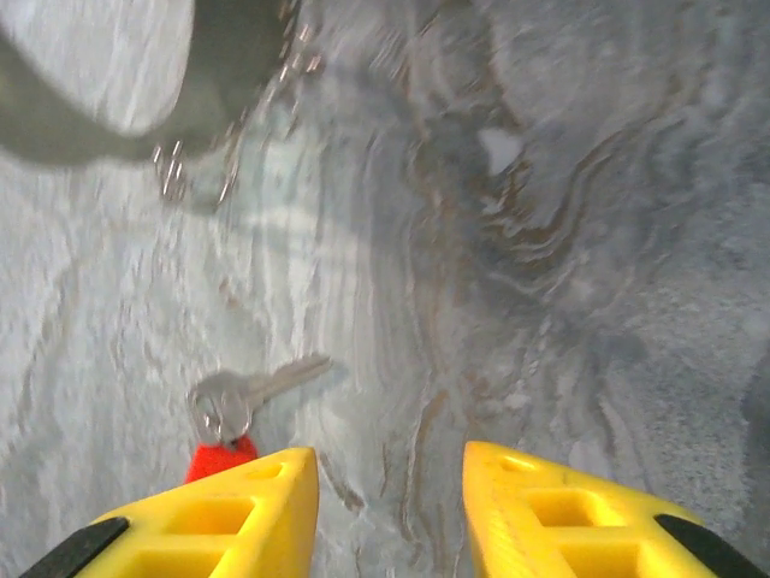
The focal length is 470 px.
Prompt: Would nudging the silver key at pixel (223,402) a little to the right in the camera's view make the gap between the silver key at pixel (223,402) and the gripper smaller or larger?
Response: Smaller.

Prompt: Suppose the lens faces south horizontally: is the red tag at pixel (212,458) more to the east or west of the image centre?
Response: East.

